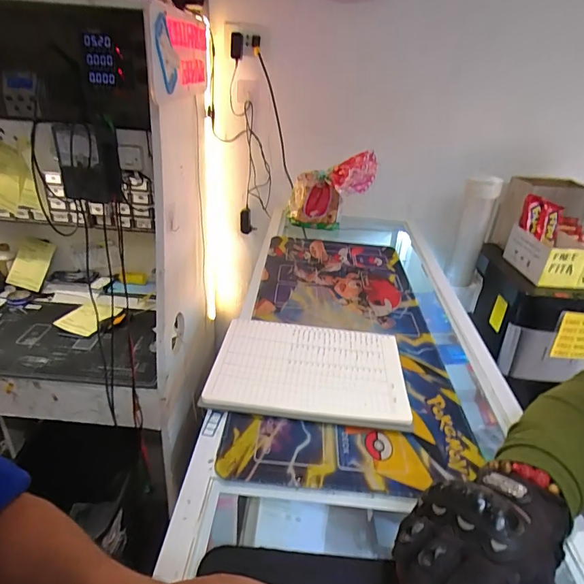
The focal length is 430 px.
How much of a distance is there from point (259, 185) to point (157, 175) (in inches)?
14.15

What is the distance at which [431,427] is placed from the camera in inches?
20.51

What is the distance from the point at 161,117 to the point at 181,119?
0.102 meters

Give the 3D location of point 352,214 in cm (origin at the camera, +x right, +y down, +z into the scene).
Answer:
(16.4, -20.8, 114.8)

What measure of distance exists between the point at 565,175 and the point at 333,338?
0.946 meters

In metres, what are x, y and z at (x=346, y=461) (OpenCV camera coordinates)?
(0.060, 0.186, 0.470)

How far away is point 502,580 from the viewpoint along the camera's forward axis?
0.292 metres

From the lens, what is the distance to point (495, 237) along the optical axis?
4.039 ft

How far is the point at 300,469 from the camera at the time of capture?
0.456m

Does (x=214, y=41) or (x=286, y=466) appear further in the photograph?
(x=214, y=41)

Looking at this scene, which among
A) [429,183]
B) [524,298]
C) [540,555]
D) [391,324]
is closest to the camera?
[540,555]

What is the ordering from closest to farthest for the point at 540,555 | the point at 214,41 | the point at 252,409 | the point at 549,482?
the point at 540,555 → the point at 549,482 → the point at 252,409 → the point at 214,41

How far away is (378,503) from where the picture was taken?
43.2cm

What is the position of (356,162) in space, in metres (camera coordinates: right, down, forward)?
(0.147, -0.296, 0.976)

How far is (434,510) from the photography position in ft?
1.140

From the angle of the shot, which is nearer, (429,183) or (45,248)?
(429,183)

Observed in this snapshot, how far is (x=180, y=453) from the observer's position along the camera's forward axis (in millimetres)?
1104

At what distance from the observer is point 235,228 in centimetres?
116.8

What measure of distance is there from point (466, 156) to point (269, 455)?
34.20 inches

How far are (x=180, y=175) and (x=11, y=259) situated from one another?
0.648m

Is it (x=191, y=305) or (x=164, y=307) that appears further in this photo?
(x=191, y=305)

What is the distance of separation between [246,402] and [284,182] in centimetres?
72.0

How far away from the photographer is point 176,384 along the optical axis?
3.224 feet
